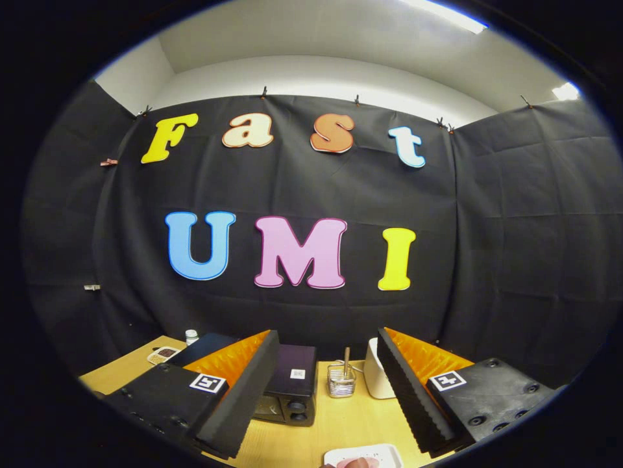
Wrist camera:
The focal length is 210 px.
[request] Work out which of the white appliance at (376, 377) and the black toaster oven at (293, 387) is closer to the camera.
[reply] the black toaster oven
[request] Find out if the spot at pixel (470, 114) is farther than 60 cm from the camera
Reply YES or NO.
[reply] YES
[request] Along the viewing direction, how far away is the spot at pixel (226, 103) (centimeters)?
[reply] 85.8 cm
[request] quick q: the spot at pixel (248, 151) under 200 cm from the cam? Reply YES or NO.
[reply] YES
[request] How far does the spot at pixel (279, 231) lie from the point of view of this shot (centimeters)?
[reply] 83.5 cm
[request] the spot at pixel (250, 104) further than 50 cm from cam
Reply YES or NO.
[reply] YES
